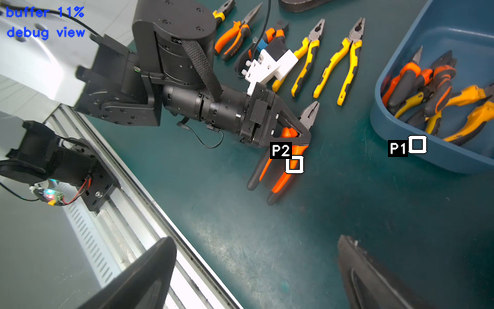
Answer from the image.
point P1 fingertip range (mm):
236
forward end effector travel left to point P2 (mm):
165
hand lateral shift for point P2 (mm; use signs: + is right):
64
